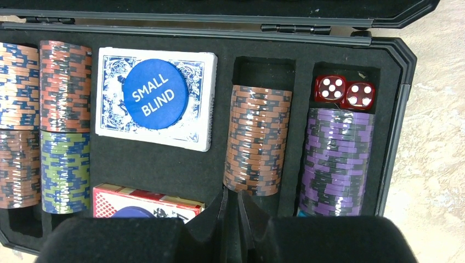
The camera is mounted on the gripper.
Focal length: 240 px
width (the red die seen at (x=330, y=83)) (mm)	19
